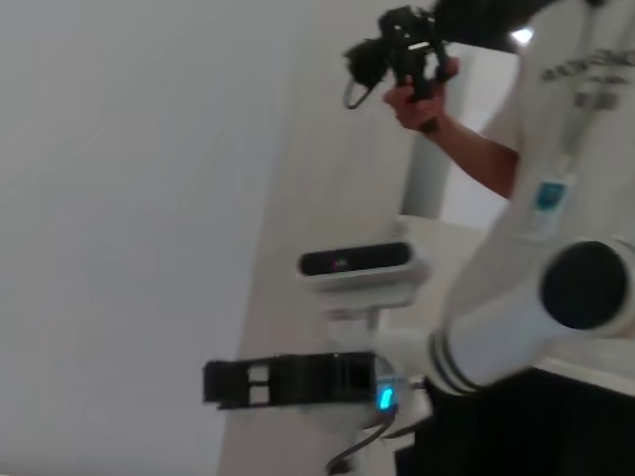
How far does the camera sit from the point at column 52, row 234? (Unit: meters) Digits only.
0.783
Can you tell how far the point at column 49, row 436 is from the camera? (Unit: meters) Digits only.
0.796
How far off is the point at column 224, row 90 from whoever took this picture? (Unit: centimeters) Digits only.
81.2
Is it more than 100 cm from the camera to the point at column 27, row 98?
No.
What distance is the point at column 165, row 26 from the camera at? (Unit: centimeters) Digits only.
79.8
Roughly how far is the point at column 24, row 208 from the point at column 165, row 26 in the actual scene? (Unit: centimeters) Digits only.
23.8
